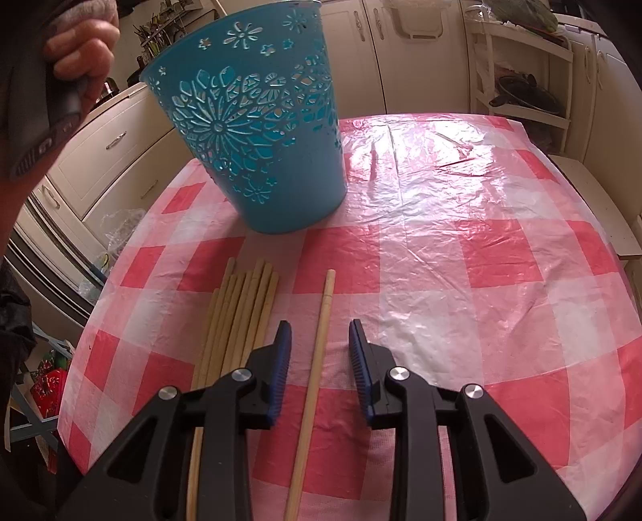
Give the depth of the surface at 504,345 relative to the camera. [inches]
4 in

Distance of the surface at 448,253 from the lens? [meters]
0.14 m

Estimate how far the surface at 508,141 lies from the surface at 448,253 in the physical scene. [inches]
8 in

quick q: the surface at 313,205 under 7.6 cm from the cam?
No

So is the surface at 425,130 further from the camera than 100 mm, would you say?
Yes

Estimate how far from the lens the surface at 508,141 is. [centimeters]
20 cm

